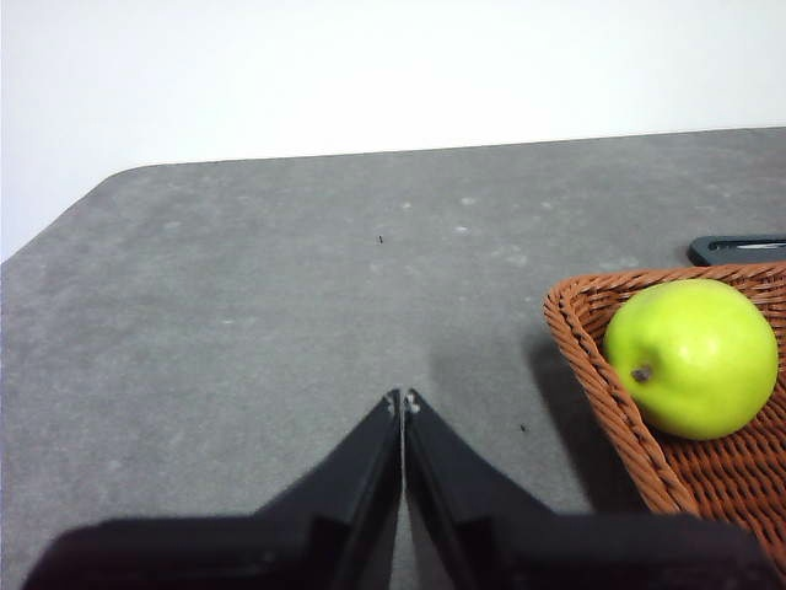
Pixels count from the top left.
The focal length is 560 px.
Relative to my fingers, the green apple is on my right.
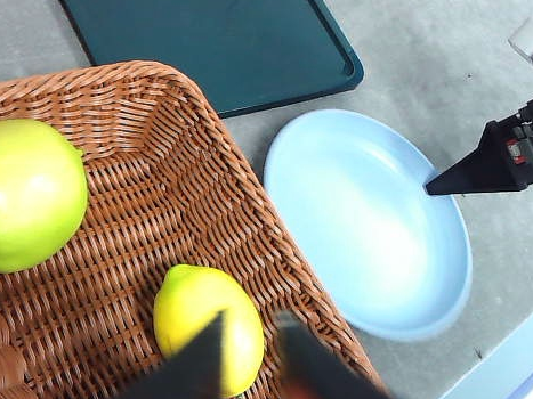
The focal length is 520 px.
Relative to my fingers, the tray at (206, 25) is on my left.
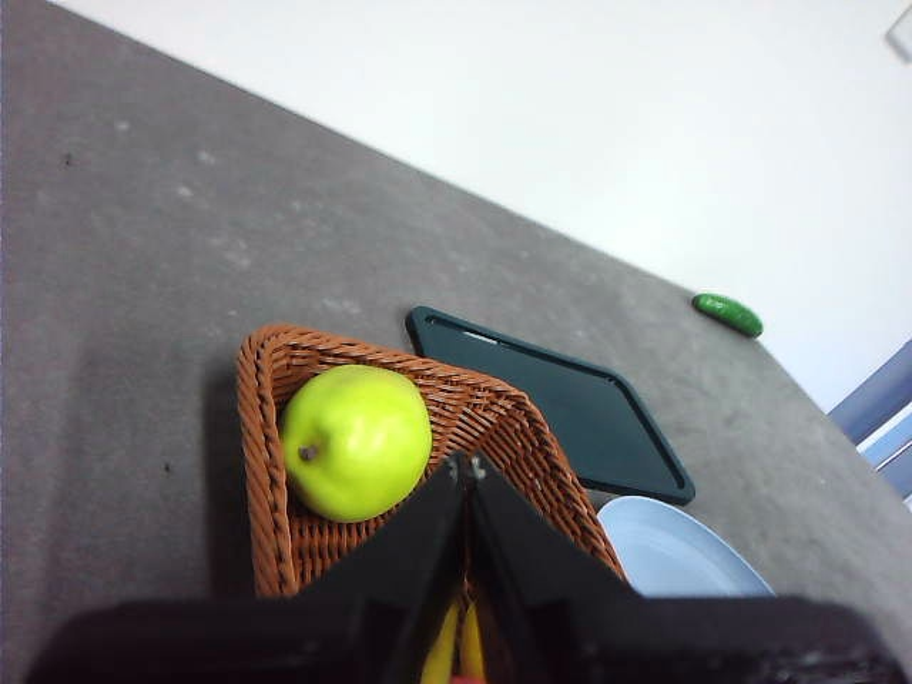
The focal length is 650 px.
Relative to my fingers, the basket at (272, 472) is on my left.
